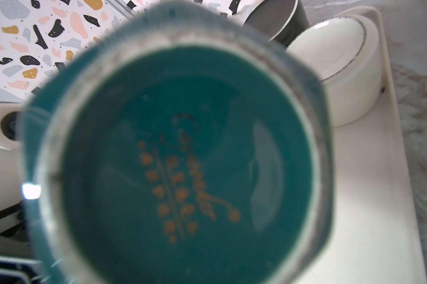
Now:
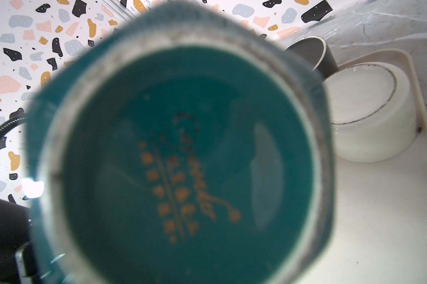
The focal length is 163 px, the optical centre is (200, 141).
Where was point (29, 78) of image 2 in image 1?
out of view
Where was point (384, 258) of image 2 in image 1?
[344, 216]
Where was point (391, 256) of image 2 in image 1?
[350, 214]
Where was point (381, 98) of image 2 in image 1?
[350, 52]
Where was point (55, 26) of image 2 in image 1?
out of view
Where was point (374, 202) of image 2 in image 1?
[338, 165]
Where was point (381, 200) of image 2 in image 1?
[345, 163]
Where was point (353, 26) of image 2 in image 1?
out of view
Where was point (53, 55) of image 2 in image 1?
out of view
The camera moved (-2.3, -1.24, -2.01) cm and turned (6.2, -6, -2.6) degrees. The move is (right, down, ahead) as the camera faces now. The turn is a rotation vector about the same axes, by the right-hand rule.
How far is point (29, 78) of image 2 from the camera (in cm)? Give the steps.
Match in image 1: out of view, so can't triangulate
Depth ≈ 53.8 cm
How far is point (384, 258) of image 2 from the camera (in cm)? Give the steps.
Match in image 1: (344, 216)
Lens distortion: small, but non-square pixels can throw off triangulation
Depth ≈ 16.2 cm
